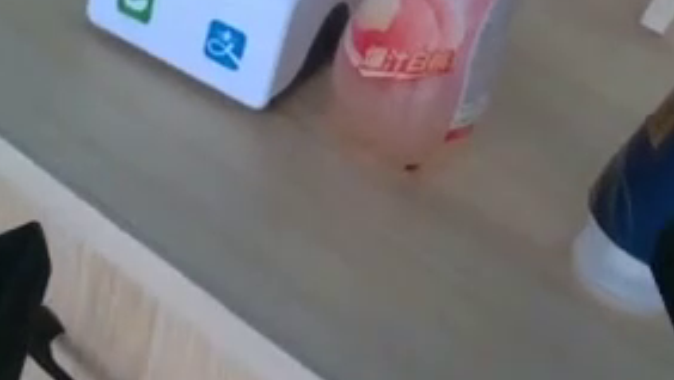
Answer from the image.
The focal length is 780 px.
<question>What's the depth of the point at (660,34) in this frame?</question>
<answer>52.1 centimeters.</answer>
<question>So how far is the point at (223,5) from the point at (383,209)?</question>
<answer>10.4 centimeters.</answer>
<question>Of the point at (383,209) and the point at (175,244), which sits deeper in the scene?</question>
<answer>The point at (383,209).</answer>
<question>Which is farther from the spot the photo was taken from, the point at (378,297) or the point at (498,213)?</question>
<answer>The point at (498,213).</answer>
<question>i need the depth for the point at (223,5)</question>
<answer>31.8 centimeters.</answer>
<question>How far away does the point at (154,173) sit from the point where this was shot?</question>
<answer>30.6 centimeters.</answer>
